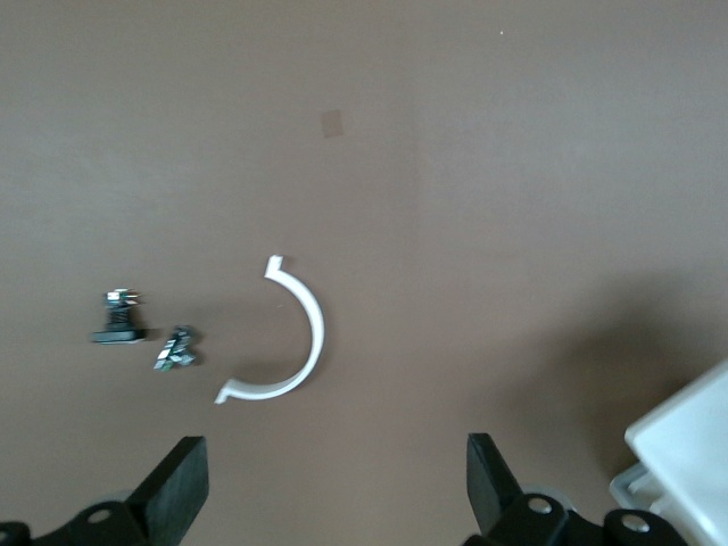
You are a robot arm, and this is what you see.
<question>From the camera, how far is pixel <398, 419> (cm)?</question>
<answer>55.3</answer>
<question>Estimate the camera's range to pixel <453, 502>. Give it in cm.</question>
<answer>56.8</answer>
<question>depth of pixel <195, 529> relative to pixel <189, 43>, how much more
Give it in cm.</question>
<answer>8.7</answer>
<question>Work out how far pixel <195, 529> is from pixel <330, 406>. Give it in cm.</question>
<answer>25.2</answer>
